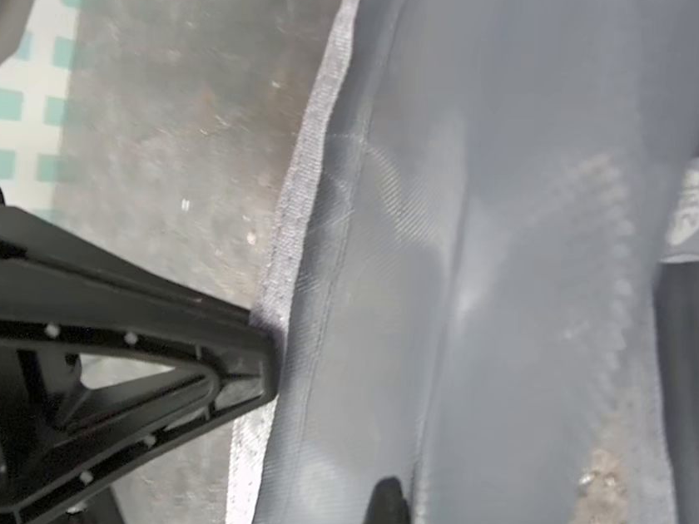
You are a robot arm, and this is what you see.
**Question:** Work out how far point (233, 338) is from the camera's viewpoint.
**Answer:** approx. 14.0 cm

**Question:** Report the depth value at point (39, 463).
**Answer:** approx. 14.9 cm

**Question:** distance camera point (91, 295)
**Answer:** approx. 13.5 cm

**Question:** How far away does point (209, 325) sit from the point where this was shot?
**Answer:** approx. 13.9 cm

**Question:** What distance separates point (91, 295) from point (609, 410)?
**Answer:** approx. 12.5 cm

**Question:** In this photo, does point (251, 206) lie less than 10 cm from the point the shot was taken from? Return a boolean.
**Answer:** false

